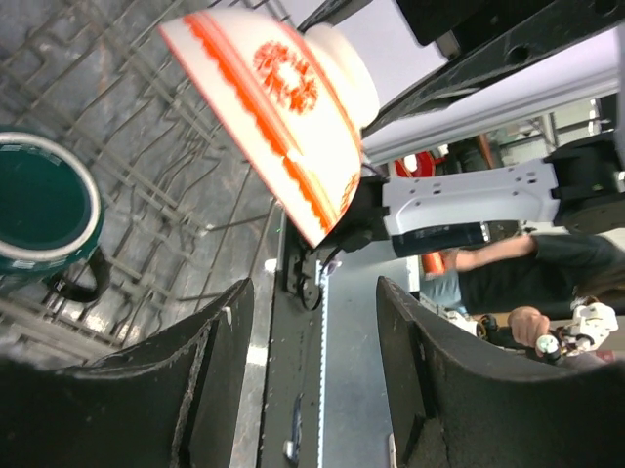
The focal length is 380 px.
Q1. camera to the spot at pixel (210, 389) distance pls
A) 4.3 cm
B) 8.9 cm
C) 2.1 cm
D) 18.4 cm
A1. B) 8.9 cm

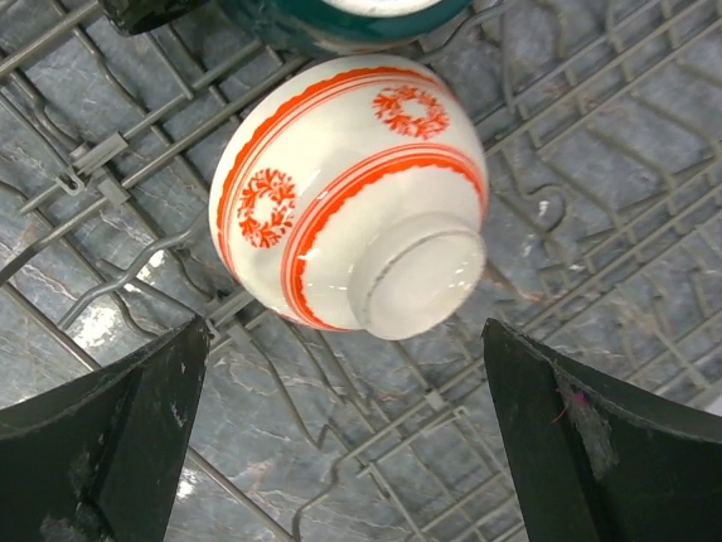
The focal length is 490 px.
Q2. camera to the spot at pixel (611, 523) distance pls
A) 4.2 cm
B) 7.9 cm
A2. B) 7.9 cm

